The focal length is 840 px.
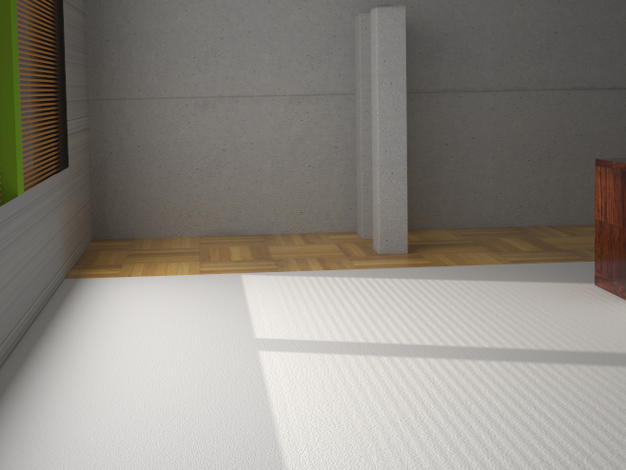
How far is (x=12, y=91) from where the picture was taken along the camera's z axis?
374cm

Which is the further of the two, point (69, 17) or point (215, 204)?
point (215, 204)

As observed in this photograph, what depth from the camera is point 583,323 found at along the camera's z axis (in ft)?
13.6

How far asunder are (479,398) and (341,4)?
4.03m

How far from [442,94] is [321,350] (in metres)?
3.48

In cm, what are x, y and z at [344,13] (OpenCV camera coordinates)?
(25, -172, 645)

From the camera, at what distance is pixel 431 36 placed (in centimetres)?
657

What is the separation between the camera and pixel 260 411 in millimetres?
3057

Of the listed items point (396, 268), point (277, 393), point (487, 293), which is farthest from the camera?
point (396, 268)

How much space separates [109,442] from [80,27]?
393cm

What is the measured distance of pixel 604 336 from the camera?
3.96 metres

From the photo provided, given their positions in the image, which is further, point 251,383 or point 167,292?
point 167,292

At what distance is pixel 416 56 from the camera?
658 cm

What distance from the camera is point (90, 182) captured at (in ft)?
21.0

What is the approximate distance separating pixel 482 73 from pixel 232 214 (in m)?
2.27

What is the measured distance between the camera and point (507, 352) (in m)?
3.73

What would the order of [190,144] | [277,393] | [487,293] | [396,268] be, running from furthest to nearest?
[190,144] → [396,268] → [487,293] → [277,393]

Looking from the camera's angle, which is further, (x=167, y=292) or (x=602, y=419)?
(x=167, y=292)

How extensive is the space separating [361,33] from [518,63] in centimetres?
138

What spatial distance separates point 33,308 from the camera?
13.7 ft

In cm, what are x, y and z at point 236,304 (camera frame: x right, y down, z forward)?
(-41, 37, 451)

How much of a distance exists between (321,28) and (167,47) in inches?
47.3

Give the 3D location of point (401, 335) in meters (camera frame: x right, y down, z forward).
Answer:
(0.40, 0.45, 3.97)
